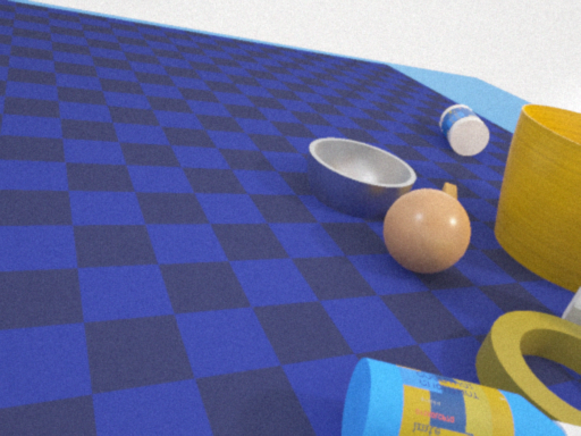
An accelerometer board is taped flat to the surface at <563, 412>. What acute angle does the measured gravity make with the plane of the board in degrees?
approx. 90°
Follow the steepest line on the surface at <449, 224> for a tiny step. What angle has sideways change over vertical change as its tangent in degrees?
approx. 41°
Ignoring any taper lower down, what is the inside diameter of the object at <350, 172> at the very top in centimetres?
approx. 10 cm
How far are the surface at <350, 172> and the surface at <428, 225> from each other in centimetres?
approx. 18 cm
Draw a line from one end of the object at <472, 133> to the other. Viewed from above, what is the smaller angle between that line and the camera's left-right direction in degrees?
approx. 86°
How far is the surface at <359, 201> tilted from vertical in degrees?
approx. 17°
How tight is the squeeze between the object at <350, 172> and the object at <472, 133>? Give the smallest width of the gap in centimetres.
approx. 23 cm
